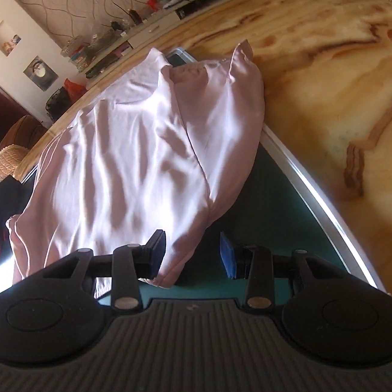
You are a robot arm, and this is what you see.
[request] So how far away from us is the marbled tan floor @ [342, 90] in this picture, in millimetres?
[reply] 208 millimetres
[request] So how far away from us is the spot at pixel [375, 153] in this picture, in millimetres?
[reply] 161 millimetres
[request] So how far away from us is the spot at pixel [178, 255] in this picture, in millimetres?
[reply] 154 millimetres
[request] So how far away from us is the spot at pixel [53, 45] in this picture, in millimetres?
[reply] 1419 millimetres
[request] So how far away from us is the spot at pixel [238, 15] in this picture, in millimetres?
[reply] 458 millimetres
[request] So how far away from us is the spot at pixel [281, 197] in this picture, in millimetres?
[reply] 182 millimetres
